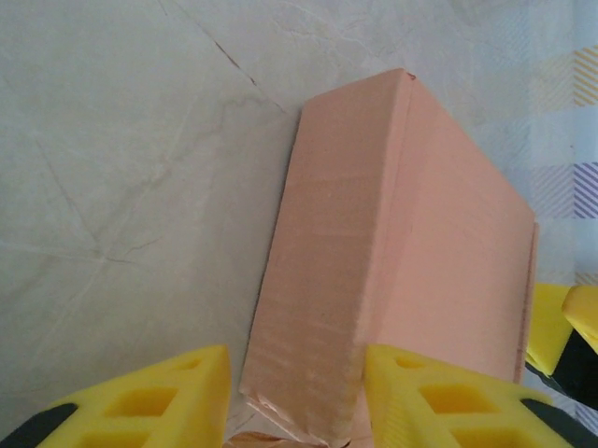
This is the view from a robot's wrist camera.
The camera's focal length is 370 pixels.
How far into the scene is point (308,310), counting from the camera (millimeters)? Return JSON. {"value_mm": 102}
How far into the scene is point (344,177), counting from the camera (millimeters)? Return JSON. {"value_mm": 105}
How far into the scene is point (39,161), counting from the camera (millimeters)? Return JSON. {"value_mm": 79}
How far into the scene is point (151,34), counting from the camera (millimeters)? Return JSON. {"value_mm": 95}
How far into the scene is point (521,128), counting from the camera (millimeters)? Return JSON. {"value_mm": 335}
